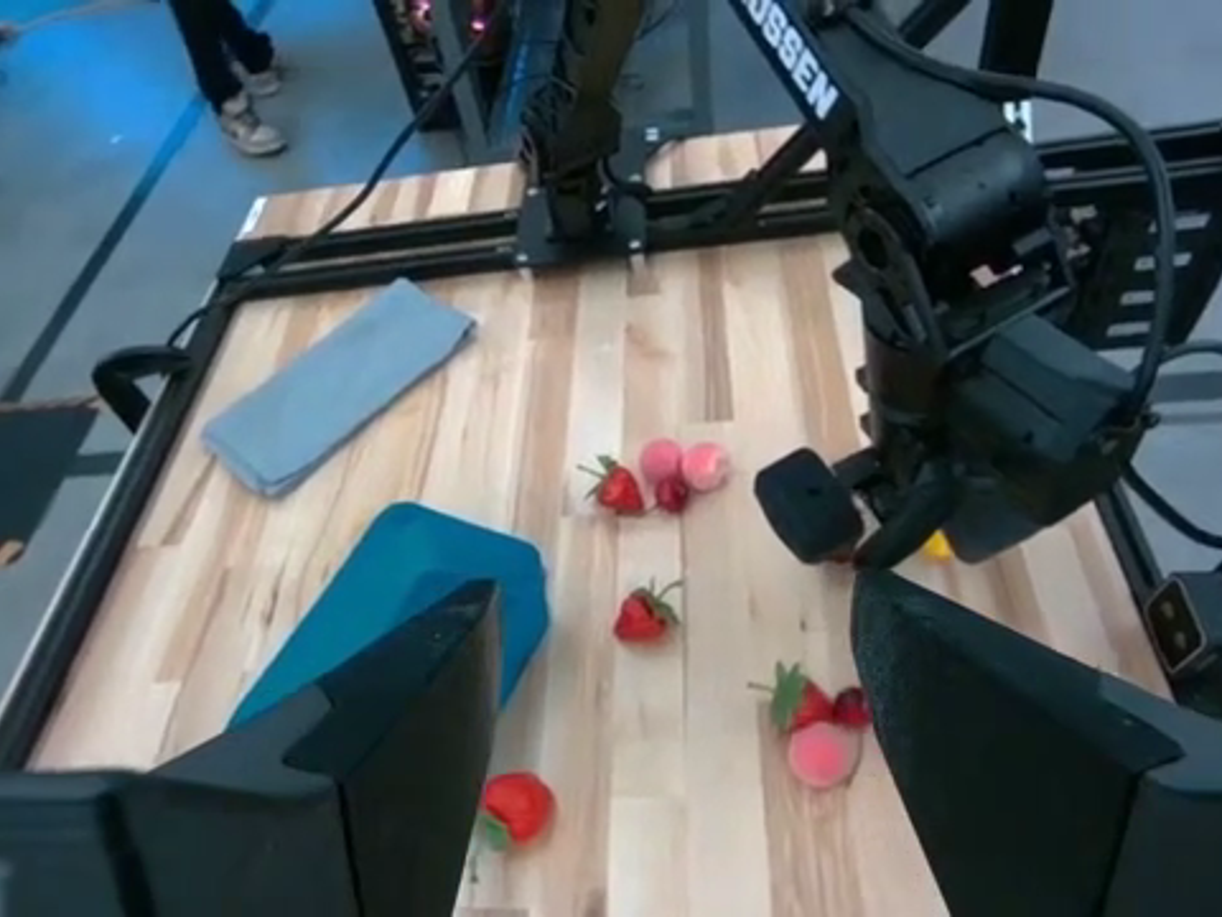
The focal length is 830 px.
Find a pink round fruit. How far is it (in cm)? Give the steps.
Location: (823, 747)
Endpoints: (787, 756), (859, 756)
Size in the image = 859 - 787 = 72 px
Physical size ~ 4.1 cm
Distance = focal length * physical size / size in the image = 830 * 4.1 / 72 = 47.3 cm
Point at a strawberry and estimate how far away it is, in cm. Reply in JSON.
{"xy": [647, 615], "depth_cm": 52.2}
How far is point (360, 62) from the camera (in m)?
3.124
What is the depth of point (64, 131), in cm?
320.2
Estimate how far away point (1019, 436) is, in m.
0.335
